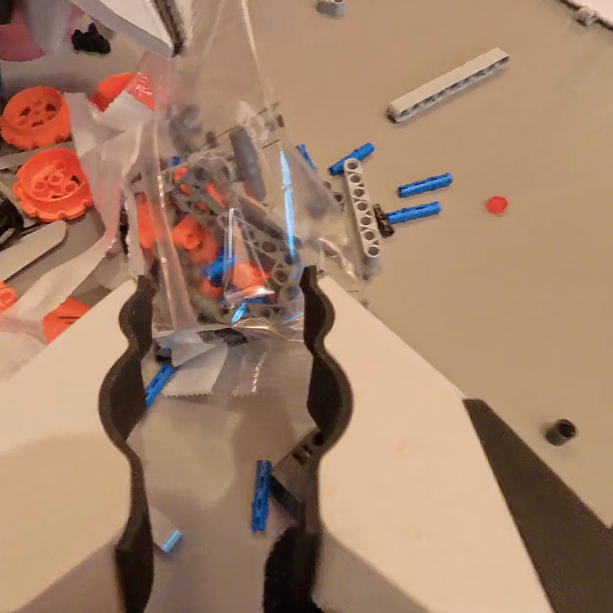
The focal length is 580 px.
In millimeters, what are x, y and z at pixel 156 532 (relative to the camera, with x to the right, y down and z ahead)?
(-52, 78, 187)

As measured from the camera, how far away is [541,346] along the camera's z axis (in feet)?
0.774

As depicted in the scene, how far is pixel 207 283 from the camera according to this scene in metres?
0.153

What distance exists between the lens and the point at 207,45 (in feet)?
0.516

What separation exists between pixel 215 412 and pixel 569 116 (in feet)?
0.733

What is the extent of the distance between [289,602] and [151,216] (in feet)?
0.424

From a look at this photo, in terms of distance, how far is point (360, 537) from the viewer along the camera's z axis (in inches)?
2.79

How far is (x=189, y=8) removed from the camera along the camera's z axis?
164 millimetres

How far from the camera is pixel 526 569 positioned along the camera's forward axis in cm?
7.0

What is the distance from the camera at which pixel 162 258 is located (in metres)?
0.156

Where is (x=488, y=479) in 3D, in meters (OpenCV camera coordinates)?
(0.024, 0.024, 0.082)

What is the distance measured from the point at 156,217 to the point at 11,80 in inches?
8.43

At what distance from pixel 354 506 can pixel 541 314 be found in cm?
19.0

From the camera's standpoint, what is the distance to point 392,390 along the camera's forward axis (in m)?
0.097

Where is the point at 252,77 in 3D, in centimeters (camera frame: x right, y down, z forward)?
(-1.5, -5.8, 15.0)

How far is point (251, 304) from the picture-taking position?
0.496ft
